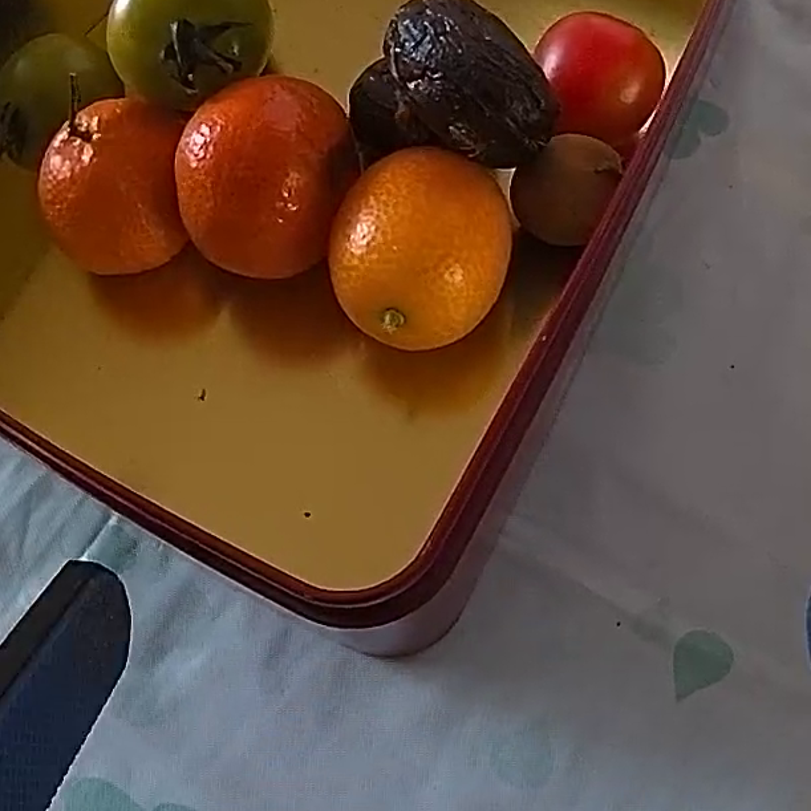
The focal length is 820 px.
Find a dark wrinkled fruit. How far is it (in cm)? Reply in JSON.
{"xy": [471, 80], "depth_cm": 14.4}
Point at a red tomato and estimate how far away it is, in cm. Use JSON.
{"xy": [604, 68], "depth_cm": 17.5}
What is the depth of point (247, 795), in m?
0.129
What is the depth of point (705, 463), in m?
0.159
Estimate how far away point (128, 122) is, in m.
0.158
